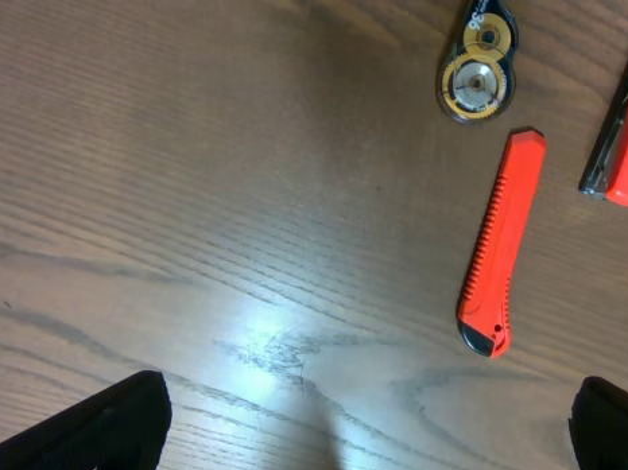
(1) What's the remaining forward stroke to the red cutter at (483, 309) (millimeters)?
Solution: roughly 165mm
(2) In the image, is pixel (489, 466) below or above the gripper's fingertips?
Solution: below
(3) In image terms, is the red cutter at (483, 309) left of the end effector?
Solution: no
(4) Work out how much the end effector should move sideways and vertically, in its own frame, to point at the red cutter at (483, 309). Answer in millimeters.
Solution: 75mm to the right; 90mm down
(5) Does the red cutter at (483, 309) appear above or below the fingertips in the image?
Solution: above
